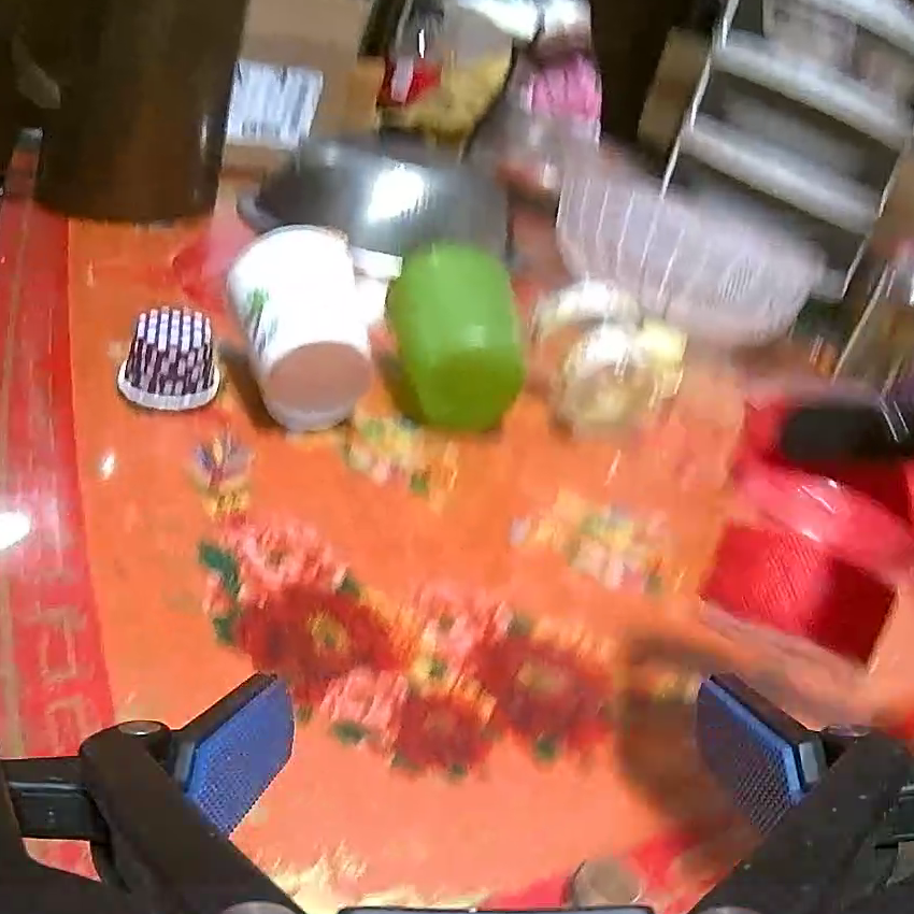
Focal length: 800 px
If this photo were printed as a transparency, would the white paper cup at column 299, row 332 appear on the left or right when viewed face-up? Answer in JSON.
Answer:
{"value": "left"}
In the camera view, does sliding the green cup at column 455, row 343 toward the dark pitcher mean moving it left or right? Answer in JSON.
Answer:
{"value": "left"}
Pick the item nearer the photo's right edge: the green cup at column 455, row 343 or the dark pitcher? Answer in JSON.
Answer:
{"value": "the green cup"}
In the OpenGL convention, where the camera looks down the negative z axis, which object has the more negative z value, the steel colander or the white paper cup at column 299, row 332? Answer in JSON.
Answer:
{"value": "the steel colander"}
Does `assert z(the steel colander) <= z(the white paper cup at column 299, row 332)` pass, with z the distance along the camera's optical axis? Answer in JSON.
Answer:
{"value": "no"}
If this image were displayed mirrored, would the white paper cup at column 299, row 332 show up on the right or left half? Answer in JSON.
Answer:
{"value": "right"}
